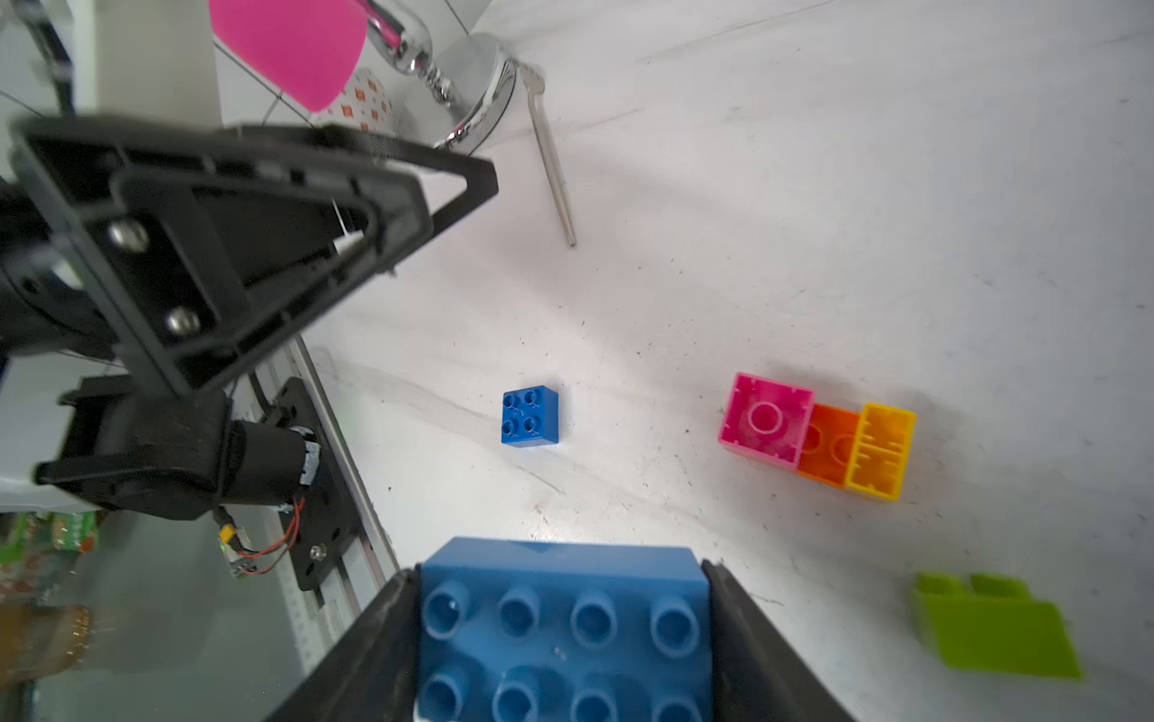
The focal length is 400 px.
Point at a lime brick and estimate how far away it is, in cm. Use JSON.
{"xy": [993, 632], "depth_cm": 12.5}
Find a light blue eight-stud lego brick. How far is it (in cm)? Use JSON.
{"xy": [564, 632], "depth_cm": 7.7}
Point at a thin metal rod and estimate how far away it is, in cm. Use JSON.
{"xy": [552, 162], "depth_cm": 33.1}
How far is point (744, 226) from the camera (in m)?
0.238
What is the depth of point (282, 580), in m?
0.338
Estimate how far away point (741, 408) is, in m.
0.187
